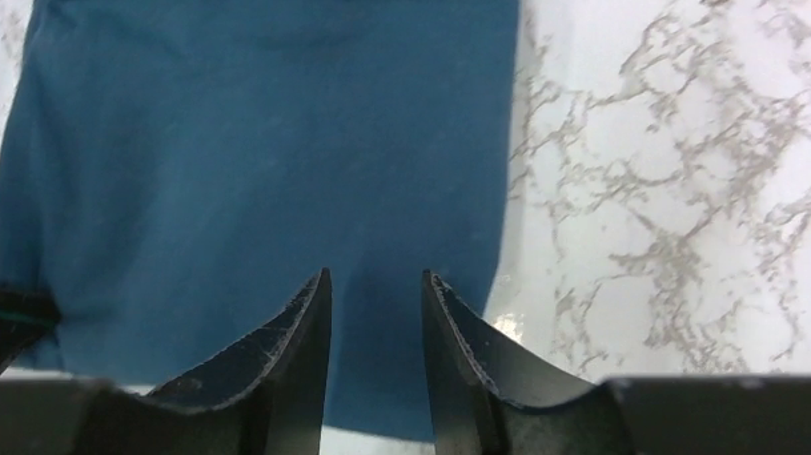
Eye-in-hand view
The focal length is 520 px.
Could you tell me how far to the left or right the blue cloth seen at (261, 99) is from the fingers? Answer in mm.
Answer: 45 to the left
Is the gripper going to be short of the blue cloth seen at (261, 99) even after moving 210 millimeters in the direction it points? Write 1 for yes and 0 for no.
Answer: 0
